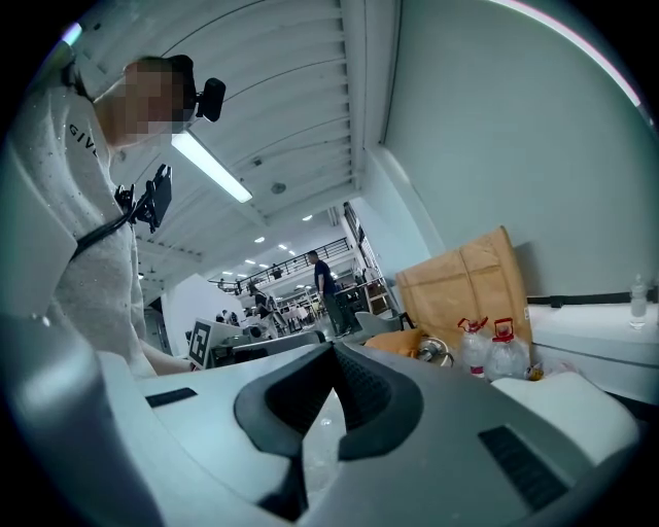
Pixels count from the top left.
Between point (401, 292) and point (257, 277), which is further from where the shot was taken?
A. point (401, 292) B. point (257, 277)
B
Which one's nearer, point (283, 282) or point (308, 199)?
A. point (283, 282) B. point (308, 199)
B
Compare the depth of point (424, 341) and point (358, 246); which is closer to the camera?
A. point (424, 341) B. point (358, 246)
A
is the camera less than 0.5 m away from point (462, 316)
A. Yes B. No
B
